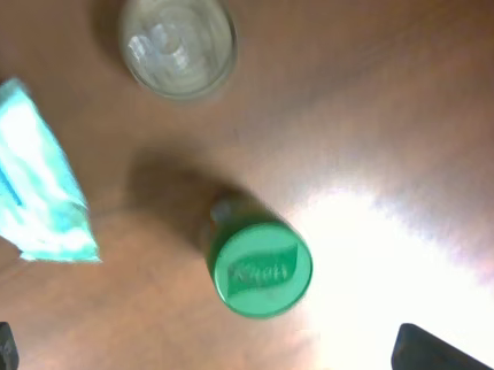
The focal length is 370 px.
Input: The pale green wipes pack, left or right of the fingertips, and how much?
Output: 12.8 cm to the left
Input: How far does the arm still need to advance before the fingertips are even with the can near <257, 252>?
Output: 12.8 cm
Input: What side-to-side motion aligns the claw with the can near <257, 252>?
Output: 3.1 cm to the right
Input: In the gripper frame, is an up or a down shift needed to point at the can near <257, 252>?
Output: down
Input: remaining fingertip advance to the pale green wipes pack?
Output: 15.7 cm
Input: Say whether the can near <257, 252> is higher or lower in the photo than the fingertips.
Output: higher
